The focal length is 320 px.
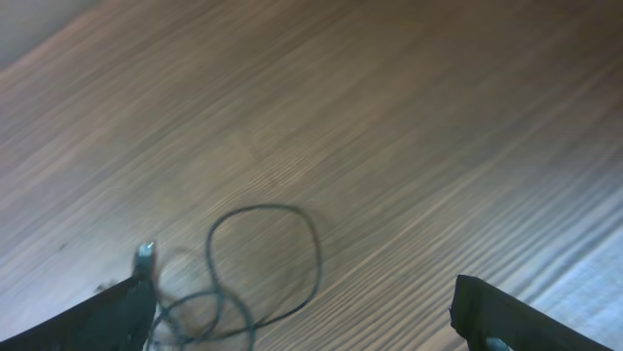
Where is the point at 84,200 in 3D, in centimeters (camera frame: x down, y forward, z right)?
(3.3, 39.9, -28.6)

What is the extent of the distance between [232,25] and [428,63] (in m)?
0.264

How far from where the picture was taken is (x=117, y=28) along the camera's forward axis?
44.0 cm

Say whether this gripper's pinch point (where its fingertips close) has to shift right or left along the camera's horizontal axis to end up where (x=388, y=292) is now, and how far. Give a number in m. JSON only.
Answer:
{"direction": "right", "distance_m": 0.089}

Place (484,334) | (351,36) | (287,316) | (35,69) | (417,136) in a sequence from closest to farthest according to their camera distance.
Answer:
1. (484,334)
2. (287,316)
3. (417,136)
4. (351,36)
5. (35,69)

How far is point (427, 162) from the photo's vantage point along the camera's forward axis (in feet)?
1.217

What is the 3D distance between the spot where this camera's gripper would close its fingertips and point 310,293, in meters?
0.279

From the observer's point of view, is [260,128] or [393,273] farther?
[260,128]

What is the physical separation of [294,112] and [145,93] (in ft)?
0.667

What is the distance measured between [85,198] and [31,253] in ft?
0.305

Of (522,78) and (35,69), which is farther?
(35,69)

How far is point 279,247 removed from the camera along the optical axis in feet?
1.206

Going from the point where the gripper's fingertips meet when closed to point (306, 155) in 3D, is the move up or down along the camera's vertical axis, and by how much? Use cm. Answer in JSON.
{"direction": "up", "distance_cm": 5.8}

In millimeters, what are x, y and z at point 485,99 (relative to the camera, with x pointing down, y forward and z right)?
(-90, 379, 214)

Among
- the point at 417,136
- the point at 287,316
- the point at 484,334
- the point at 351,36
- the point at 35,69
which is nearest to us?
the point at 484,334

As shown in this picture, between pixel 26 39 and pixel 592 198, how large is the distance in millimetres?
745

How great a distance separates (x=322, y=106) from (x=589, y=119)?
1.024 feet

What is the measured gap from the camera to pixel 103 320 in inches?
2.80

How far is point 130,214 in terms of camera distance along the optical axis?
1.279 ft

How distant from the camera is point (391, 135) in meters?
0.381

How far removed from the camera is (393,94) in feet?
1.280

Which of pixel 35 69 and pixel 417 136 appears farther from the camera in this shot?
pixel 35 69

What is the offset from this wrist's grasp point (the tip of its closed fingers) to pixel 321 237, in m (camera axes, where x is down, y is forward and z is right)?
(0.038, 0.271, 0.016)

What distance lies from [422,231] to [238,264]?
8.51 inches

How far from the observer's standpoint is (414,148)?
375 mm

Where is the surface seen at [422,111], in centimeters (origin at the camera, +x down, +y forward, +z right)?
(-7.6, 38.3, 13.9)

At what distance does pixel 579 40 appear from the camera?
1.256ft
